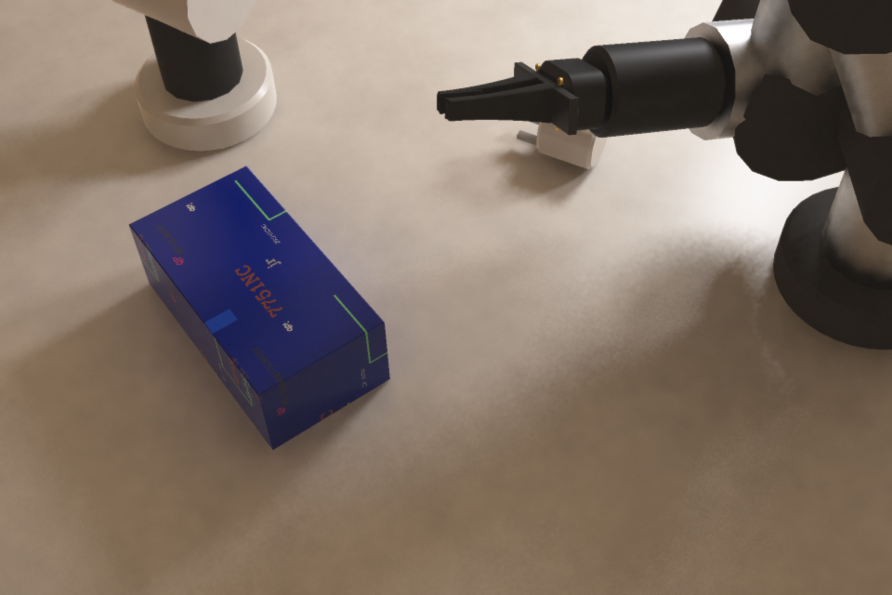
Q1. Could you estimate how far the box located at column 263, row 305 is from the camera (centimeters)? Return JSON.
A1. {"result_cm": 73.4}

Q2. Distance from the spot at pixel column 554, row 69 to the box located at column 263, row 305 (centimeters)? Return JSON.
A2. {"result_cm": 23.5}

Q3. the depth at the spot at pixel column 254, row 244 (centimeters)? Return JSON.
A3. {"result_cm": 76.6}

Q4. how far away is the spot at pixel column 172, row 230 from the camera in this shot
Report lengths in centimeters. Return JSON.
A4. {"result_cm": 77.5}

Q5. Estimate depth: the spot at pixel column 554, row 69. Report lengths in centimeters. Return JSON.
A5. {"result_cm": 70.3}

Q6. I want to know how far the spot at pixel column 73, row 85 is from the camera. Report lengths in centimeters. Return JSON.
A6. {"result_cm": 96.4}

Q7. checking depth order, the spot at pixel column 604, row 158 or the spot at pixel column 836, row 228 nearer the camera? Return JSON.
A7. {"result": "spot at pixel column 836, row 228"}

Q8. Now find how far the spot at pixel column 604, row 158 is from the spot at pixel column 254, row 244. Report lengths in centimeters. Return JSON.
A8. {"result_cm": 29.6}

